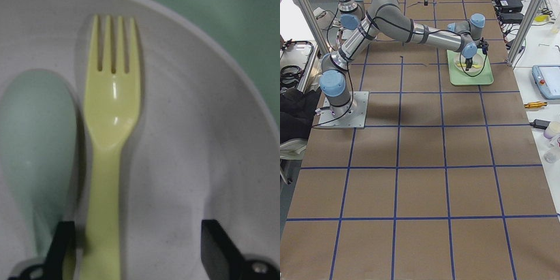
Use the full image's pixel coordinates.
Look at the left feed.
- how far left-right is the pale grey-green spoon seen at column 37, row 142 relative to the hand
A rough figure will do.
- left 0.05 m
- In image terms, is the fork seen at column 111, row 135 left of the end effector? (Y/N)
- Y
